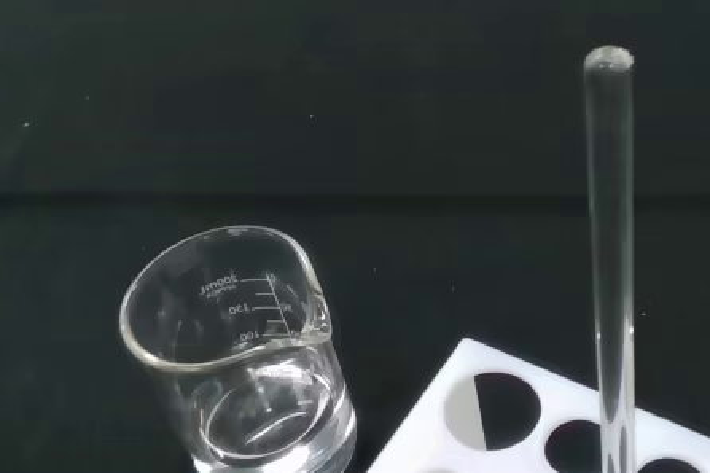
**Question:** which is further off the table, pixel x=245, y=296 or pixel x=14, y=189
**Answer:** pixel x=245, y=296

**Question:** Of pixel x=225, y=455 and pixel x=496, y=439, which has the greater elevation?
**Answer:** pixel x=496, y=439

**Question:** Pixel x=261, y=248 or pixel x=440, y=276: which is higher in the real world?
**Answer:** pixel x=261, y=248

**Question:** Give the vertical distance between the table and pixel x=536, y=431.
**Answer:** ~3.4 in

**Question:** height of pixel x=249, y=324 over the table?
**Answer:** ~1.8 in

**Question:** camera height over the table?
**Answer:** ~13.5 in

